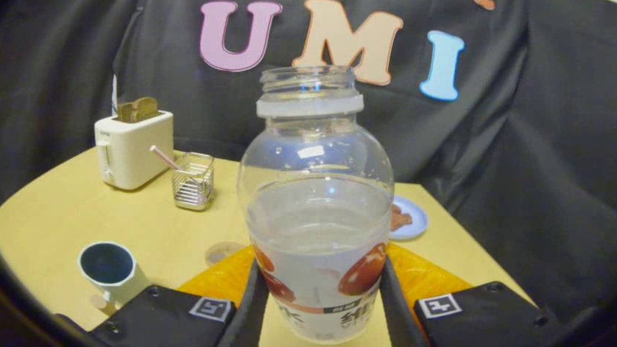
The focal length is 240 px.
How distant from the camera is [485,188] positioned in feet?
2.74

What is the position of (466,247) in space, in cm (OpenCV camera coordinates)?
(35.1, 20.7, 44.1)

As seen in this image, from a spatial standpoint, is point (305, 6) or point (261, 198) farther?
point (305, 6)

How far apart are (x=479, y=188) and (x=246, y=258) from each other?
1072mm

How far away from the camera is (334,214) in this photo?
0.09 metres

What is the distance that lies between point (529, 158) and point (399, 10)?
81.8 centimetres

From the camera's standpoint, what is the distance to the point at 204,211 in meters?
0.47

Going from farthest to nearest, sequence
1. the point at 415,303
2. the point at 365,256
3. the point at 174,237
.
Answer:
1. the point at 174,237
2. the point at 365,256
3. the point at 415,303

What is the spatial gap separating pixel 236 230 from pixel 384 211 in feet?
1.29

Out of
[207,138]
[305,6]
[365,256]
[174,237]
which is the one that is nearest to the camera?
[365,256]

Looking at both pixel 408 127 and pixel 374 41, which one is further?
pixel 408 127

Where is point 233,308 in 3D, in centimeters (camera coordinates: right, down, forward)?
(-3.0, 6.1, 7.7)

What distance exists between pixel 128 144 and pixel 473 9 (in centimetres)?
128.2

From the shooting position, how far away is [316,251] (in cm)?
8.7

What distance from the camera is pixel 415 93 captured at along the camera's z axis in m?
0.75

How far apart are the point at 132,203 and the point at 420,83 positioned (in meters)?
0.96

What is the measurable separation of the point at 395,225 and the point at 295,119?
490 mm

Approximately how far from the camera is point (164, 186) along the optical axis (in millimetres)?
528

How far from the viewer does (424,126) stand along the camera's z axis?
789mm

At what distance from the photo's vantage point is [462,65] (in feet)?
2.27

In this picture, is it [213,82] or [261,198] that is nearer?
[261,198]

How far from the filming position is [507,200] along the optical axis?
28.53 inches

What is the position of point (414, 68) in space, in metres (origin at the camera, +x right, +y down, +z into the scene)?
(0.375, -0.418, 0.718)
